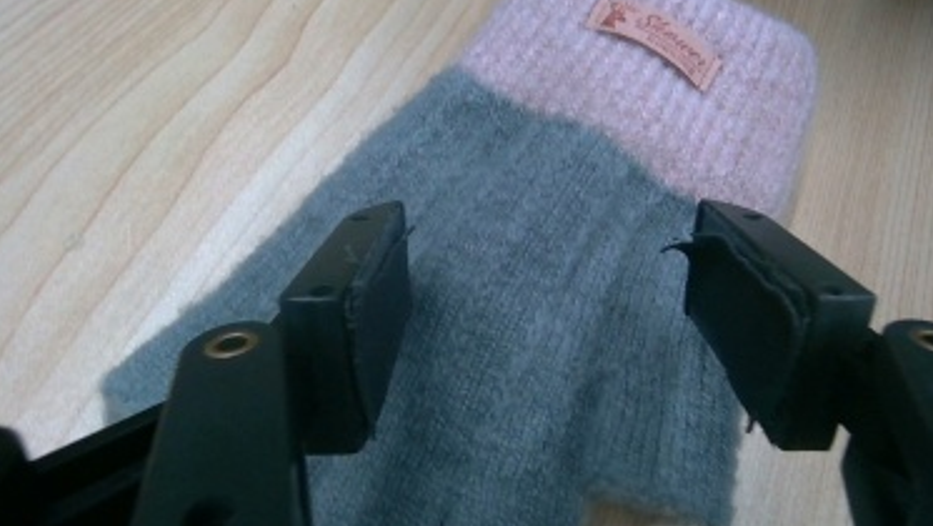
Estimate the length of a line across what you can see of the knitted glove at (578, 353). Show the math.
Actual size ≈ 12.0 cm
Opposite edges: (370, 137), (732, 512)
Size in the image = √((732 - 370)² + (512 - 137)²) = 521 px
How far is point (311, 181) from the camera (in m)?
0.141
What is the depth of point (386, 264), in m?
0.086
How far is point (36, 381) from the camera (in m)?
0.112
